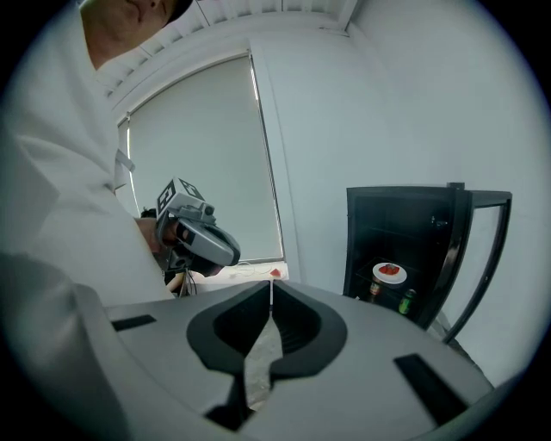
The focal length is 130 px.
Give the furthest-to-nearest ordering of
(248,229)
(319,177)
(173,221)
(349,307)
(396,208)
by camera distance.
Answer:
(248,229), (319,177), (396,208), (173,221), (349,307)

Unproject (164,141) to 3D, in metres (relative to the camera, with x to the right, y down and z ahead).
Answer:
(-1.094, -0.764, 0.942)

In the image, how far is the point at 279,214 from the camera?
865 millimetres

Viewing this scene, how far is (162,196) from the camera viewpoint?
0.200 meters

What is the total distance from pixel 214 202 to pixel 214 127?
643 millimetres

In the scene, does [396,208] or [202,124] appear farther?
[202,124]

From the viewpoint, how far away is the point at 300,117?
0.719 m

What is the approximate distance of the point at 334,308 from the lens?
6.2cm

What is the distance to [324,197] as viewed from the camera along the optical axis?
824mm

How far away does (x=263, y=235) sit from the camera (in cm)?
107.0

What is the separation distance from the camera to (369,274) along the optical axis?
0.517 m

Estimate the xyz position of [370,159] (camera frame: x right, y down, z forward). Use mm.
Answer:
(659, -408, 736)

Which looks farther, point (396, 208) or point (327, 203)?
point (327, 203)

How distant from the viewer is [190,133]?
3.003ft

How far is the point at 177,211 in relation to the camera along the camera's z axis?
0.187m

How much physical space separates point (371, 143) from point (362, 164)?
0.173 m

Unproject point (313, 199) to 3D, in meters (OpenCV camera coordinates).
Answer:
(0.256, -0.129, 0.832)

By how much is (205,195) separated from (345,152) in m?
1.122

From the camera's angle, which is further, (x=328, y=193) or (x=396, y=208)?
(x=328, y=193)

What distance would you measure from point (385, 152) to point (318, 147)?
0.513 meters

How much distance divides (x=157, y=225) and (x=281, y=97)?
3.290 ft

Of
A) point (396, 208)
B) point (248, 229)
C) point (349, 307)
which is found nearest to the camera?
point (349, 307)

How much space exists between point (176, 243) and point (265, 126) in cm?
84.4
